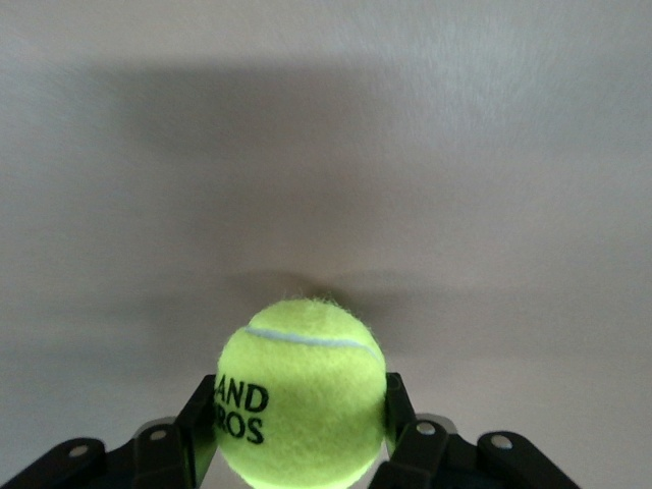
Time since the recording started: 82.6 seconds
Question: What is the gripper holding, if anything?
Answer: A tennis ball

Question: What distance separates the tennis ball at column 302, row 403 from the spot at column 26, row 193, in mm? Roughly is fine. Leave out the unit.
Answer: 140

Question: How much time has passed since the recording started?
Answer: 82.6 seconds have passed since the recording started.

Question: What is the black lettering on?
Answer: On the tennis ball

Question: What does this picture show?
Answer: A black two-fingered gripper holds a yellow-green tennis ball with black lettering in front of a plain grey surface.

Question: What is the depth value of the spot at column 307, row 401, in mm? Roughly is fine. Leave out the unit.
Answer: 119

